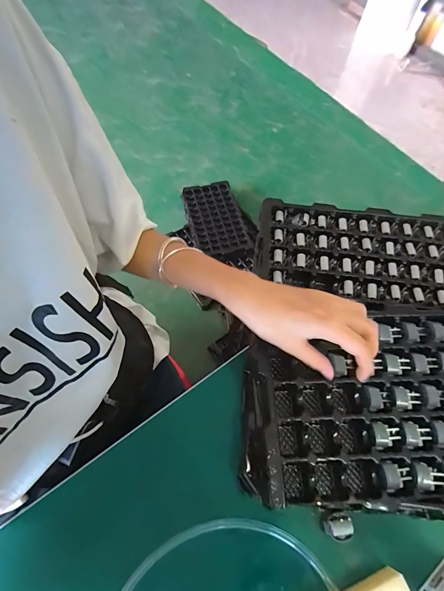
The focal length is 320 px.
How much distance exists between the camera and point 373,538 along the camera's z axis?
33.3 cm

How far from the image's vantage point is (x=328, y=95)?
6.106 ft

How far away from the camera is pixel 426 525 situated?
0.339 metres

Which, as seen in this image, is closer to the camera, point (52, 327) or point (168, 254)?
point (52, 327)

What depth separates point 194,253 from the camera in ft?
1.205

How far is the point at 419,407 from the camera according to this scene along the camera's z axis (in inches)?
13.57

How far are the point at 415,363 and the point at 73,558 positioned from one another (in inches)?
16.47

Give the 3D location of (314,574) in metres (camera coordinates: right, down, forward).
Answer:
(0.091, 0.275, 0.315)

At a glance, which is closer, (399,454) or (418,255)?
(399,454)

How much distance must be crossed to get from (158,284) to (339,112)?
1460 mm

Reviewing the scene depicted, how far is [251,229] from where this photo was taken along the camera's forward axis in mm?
1380

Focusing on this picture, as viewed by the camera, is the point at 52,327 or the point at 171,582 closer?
the point at 52,327

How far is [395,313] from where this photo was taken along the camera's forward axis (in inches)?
15.10

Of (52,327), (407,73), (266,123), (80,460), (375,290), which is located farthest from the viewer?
(407,73)

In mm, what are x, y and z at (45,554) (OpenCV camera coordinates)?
(-177, 260, 323)

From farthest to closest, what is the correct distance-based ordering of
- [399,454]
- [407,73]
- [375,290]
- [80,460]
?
[407,73] → [375,290] → [80,460] → [399,454]

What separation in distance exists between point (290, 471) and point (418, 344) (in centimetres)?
20.6

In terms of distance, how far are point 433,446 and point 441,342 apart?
0.394 feet

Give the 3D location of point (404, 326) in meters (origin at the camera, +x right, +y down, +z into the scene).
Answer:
(0.220, 0.037, 0.384)

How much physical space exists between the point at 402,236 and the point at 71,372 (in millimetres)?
478

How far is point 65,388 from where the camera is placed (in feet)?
1.075

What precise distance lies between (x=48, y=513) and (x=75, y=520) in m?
0.029

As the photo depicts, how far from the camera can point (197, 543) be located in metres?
0.343
